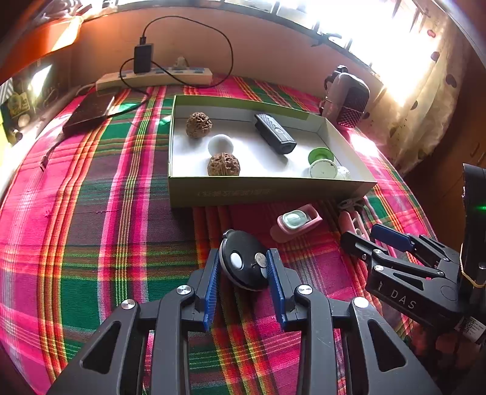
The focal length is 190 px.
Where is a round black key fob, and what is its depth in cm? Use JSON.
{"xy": [242, 254], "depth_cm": 10.9}
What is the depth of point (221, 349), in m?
0.091
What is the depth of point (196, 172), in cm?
17.0
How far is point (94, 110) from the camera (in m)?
0.182
